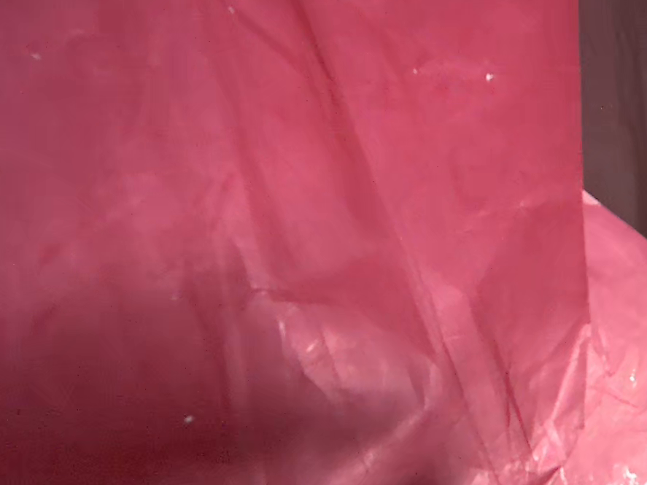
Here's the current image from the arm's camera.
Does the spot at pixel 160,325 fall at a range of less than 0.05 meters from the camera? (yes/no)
no

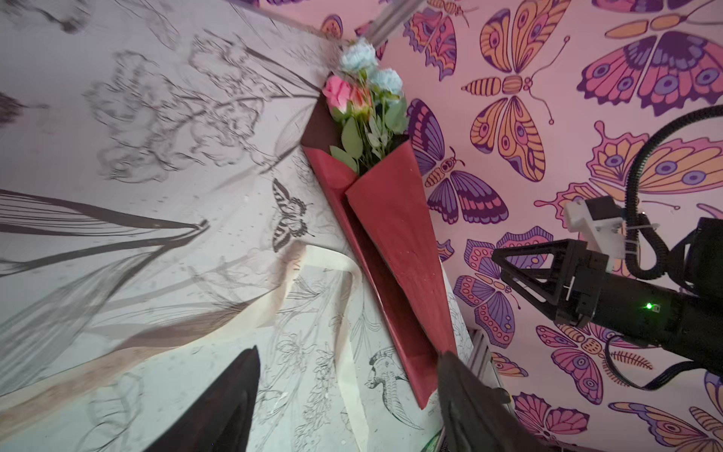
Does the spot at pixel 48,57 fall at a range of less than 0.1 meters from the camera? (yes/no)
no

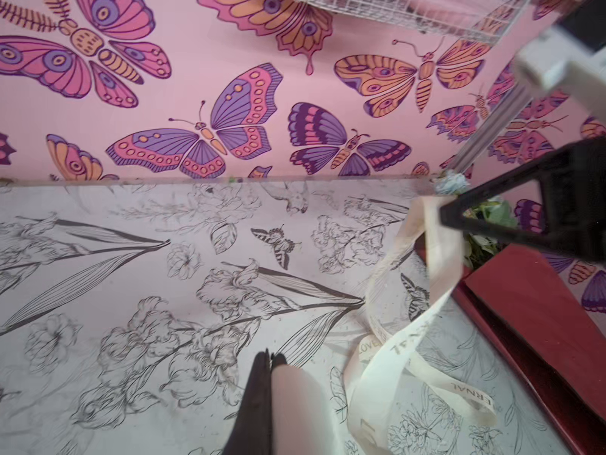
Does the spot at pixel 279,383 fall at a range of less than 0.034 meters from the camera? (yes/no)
no

